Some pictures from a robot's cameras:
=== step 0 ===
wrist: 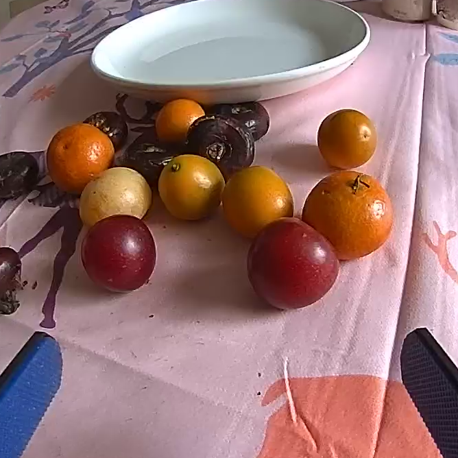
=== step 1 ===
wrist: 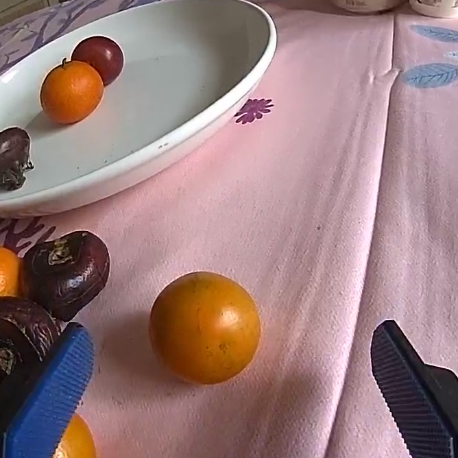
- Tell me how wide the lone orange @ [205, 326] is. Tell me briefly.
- 1.4 in, roughly.
